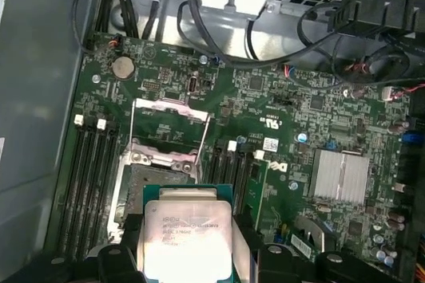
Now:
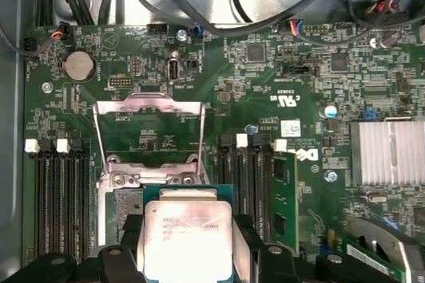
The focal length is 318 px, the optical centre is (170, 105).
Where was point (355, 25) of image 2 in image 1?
[334, 77]
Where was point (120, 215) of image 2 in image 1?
[132, 183]
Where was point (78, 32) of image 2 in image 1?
[127, 41]
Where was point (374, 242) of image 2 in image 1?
[309, 233]
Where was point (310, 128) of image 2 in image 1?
[285, 147]
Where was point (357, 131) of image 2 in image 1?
[319, 156]
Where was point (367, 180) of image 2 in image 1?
[318, 193]
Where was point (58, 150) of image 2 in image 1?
[98, 126]
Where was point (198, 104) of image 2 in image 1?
[206, 113]
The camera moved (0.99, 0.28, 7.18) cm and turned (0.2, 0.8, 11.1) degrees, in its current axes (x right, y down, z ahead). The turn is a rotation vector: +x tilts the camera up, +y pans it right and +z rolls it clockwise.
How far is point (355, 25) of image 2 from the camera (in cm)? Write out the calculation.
Match in image 1: (334, 77)
Lens distortion: small
With the camera's turn undone = (334, 77) rotated by (-0.2, -0.8, -11.1) degrees = (320, 48)
Shift in x = 320 - 355 = -35 px
Pixels from centre = 320 - 170 = 150 px
Depth = (focal length · move right - pixels from centre · move ahead) / shift = (318 · 0.99 - 150 · 7.18) / (-35) = (314.82 - 1077) / (-35) = -762.18 / (-35) = 21.8 cm
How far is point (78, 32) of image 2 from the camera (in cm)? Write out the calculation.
Match in image 1: (127, 41)
Lens distortion: small
With the camera's turn undone = (127, 41) rotated by (-0.2, -0.8, -11.1) degrees = (111, 52)
Shift in x = 111 - 78 = 33 px
Pixels from centre = 111 - 170 = -59 px
Depth = (focal length · move right - pixels from centre · move ahead) / shift = (318 · 0.99 - (-59) · 7.18) / 33 = (314.82 - (-423.62)) / 33 = 738.44 / 33 = 22.4 cm
